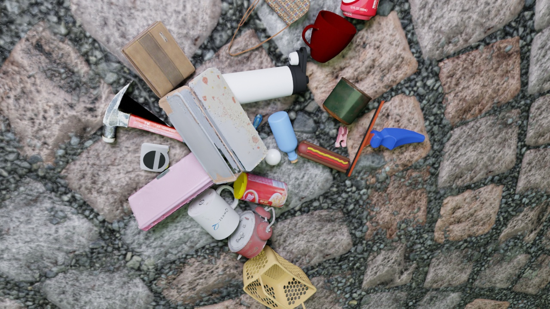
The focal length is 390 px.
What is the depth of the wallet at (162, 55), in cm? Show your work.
Edges: (139, 34), (179, 84)
Real size parallel to the image plane ≈ 12.6 cm
Size in pixels = √((179 - 139)² + (84 - 34)²) = 64 px
Depth = focal length × real size / size in pixels = 390 × 12.6 / 64 = 76.8 cm
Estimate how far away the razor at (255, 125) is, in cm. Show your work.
Edges: (260, 114), (241, 166)
Real size parallel to the image plane ≈ 13.0 cm
Size in pixels = √((260 - 241)² + (166 - 114)²) = 55 px
Depth = focal length × real size / size in pixels = 390 × 13.0 / 55 = 92.2 cm
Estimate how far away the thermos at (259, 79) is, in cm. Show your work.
Edges: (226, 84), (307, 56)
Real size parallel to the image plane ≈ 18.2 cm
Size in pixels = √((307 - 226)² + (84 - 56)²) = 86 px
Depth = focal length × real size / size in pixels = 390 × 18.2 / 86 = 82.5 cm
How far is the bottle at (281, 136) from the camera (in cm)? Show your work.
Edges: (275, 112), (295, 162)
Real size parallel to the image plane ≈ 12.8 cm
Size in pixels = √((295 - 275)² + (162 - 112)²) = 54 px
Depth = focal length × real size / size in pixels = 390 × 12.8 / 54 = 92.4 cm
